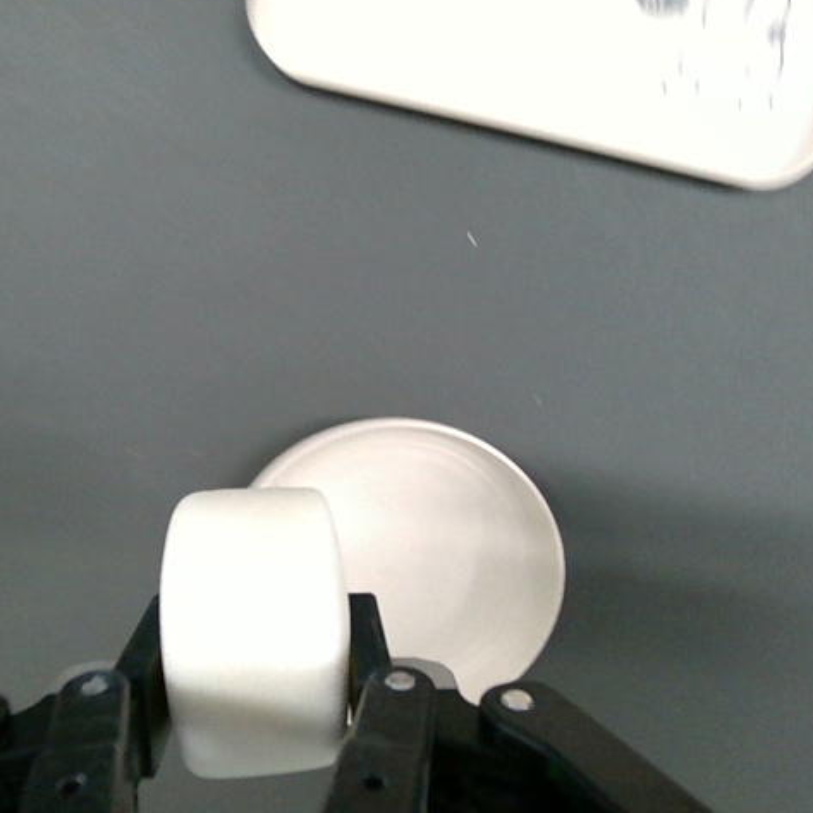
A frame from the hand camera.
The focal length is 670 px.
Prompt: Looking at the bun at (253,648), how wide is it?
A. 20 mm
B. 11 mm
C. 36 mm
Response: C. 36 mm

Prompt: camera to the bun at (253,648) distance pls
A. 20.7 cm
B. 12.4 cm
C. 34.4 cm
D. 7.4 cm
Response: B. 12.4 cm

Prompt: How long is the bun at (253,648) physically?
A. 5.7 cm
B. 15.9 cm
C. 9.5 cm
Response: A. 5.7 cm

